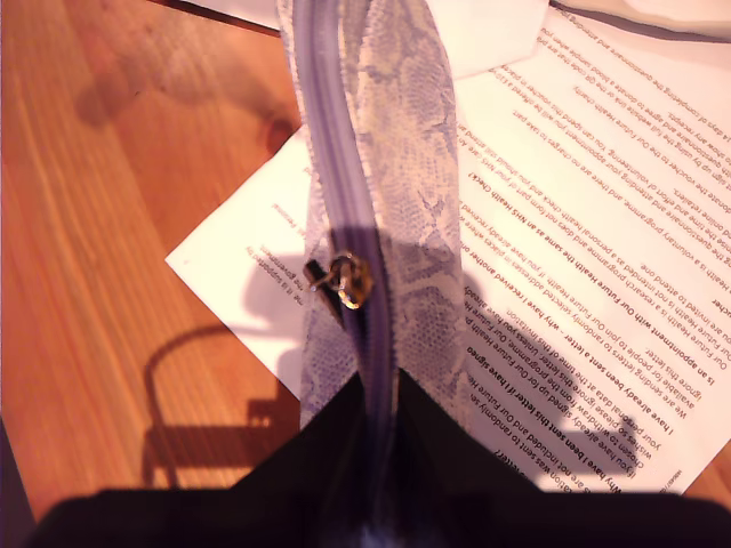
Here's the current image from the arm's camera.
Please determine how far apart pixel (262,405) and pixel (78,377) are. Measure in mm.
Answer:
Looks like 77 mm.
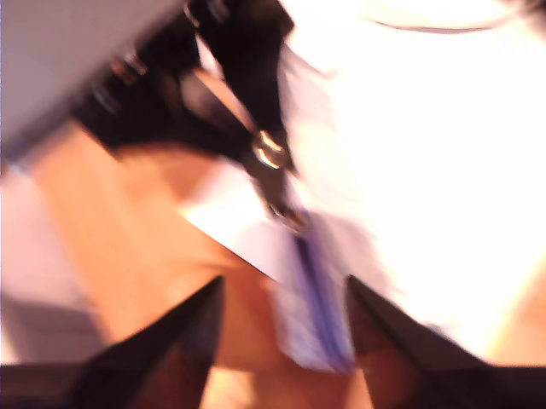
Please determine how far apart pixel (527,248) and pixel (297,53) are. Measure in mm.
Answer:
Looks like 208 mm.
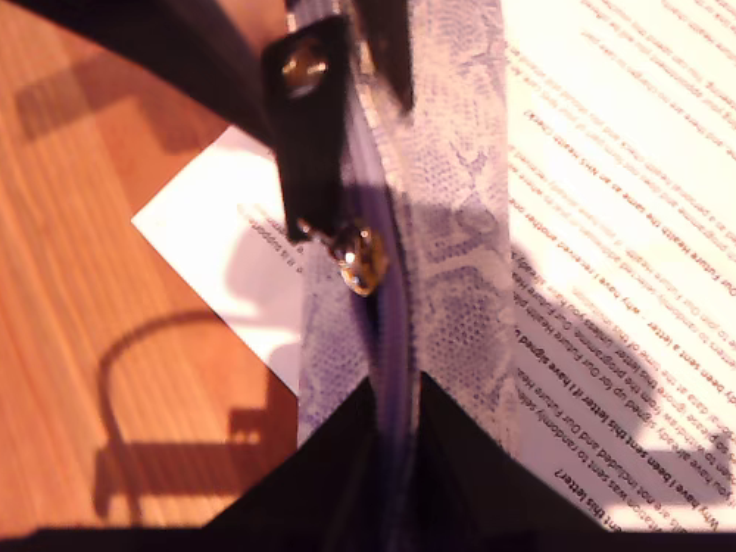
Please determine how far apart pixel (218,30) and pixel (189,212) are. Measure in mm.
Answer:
Looks like 107 mm.
